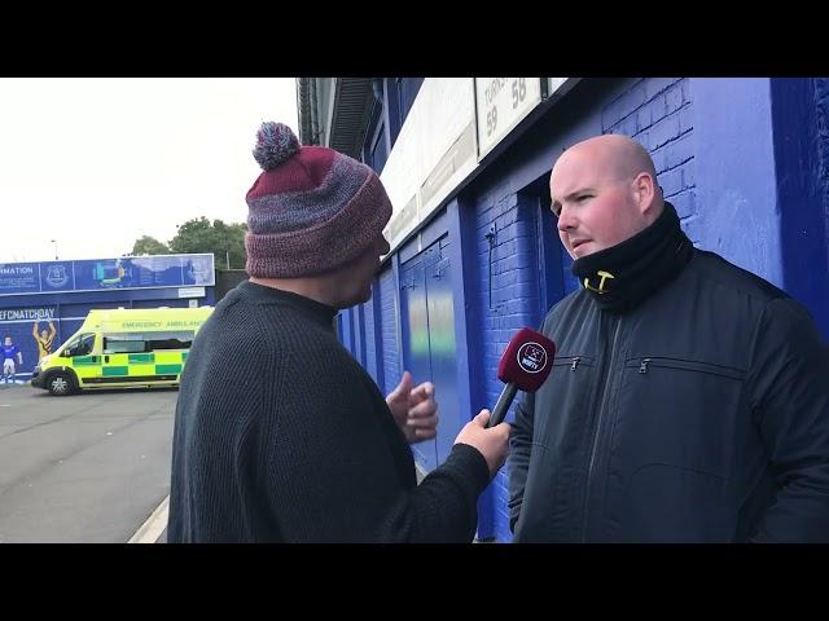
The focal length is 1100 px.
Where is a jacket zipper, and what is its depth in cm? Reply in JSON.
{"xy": [597, 430], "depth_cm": 242.0}
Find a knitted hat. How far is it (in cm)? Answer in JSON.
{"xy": [308, 207], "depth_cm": 219.1}
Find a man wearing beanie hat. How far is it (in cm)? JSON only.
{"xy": [307, 383], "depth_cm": 202.6}
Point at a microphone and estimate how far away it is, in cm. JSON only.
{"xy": [522, 368], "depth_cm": 241.5}
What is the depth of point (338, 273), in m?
2.246
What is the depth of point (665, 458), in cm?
230.3
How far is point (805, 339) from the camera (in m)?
2.203
